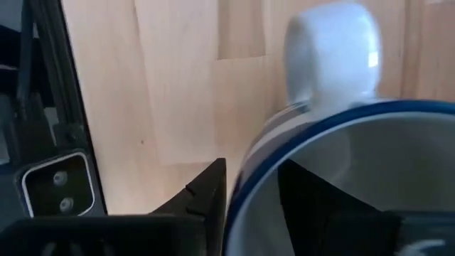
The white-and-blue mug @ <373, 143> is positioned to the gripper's right.
